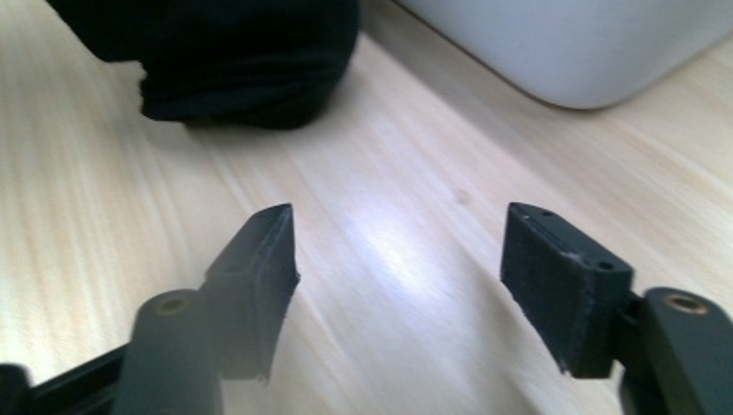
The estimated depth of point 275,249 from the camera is eight centimetres.
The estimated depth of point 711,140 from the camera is fourteen centimetres.
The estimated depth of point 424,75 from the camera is seventeen centimetres.
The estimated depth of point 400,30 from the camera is nineteen centimetres.
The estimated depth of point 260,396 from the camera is ten centimetres.
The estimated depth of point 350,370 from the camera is ten centimetres.
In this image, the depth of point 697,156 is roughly fourteen centimetres.
